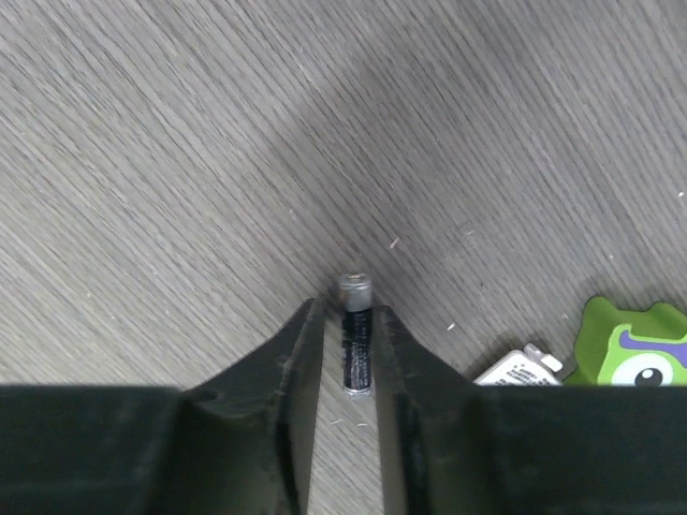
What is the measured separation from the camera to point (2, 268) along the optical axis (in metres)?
0.155

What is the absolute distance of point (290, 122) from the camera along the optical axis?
0.133 m

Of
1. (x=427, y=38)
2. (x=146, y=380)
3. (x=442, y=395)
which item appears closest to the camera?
(x=442, y=395)

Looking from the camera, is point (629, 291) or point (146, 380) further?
point (146, 380)

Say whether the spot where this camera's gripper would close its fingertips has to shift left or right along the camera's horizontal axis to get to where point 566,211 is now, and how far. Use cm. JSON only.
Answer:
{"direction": "right", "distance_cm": 6.6}

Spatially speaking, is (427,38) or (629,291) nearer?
(427,38)

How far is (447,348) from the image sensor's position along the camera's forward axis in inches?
6.11

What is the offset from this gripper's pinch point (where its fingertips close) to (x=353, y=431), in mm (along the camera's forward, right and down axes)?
(20, 3, 47)

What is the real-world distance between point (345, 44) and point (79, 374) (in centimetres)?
14.4

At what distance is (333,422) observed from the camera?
168 mm

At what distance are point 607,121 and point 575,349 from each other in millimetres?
72

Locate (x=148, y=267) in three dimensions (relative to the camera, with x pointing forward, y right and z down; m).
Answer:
(0.152, -0.063, 0.003)

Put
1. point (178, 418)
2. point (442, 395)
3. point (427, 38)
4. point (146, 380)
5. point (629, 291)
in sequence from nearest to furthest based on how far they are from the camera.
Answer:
point (178, 418) < point (442, 395) < point (427, 38) < point (629, 291) < point (146, 380)

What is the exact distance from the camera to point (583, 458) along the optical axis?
1.20 inches

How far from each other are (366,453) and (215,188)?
11.0 centimetres

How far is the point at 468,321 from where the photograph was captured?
15.1 centimetres

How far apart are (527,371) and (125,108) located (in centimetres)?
14.7

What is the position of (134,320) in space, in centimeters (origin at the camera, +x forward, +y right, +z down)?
(15.9, -7.1, 2.1)

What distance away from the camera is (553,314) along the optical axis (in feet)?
0.488

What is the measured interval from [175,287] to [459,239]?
9.3 centimetres

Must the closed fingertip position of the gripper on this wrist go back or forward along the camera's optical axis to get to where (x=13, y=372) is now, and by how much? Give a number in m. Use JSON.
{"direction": "forward", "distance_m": 0.020}

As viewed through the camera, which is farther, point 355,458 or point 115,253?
point 355,458

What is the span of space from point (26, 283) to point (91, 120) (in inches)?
2.44

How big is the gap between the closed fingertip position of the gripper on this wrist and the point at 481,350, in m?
0.048

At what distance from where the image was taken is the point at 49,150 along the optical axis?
14.1 centimetres

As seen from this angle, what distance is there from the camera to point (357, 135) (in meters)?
0.133

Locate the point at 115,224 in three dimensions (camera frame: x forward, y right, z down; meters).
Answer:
(0.147, -0.072, -0.010)
